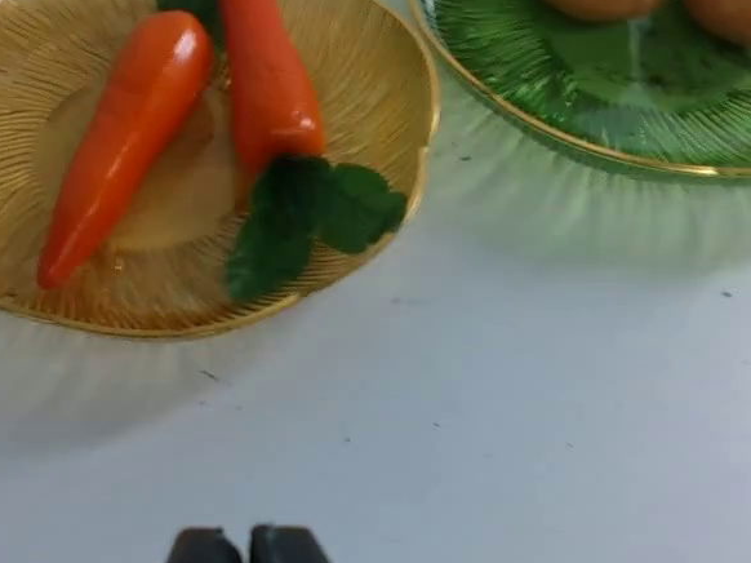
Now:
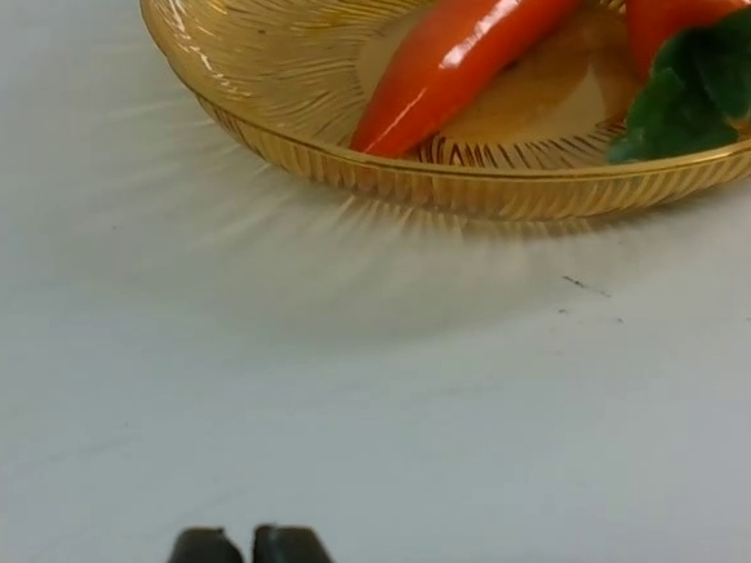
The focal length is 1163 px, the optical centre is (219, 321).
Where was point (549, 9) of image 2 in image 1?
[174, 116]
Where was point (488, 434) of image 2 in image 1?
[155, 516]
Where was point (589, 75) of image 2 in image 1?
[210, 165]
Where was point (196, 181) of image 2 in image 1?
out of view
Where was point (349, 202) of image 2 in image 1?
[41, 307]
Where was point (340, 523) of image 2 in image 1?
out of view
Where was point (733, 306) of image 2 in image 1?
[312, 384]
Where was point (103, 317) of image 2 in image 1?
out of view
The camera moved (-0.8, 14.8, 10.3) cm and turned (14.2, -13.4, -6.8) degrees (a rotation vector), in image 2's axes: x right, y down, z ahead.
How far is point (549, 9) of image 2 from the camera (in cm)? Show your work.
Match in image 1: (174, 116)
Lens distortion: small
With the camera's turn undone = (174, 116) rotated by (-14.2, 13.4, 6.8) degrees = (456, 418)
Shift in y = 418 − 9 = 409 px
Pixels from centre = 418 − 321 = 97 px
Depth = (focal length × move down − pixels from centre × move ahead) ÷ shift = (1163 × 14.8 − 97 × 10.3) ÷ 409 = (17212.4 − 999.1) ÷ 409 = 16213.3 ÷ 409 = 39.6 cm
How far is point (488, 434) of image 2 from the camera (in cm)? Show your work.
Match in image 1: (155, 516)
Lens distortion: small
With the camera's turn undone = (155, 516) rotated by (-14.2, 13.4, 6.8) degrees = (392, 844)
Shift in y = 844 − 434 = 410 px
Pixels from centre = 844 − 321 = 523 px
Depth = (focal length × move down − pixels from centre × move ahead) ÷ shift = (1163 × 14.8 − 523 × 10.3) ÷ 410 = (17212.4 − 5386.9) ÷ 410 = 11825.5 ÷ 410 = 28.8 cm
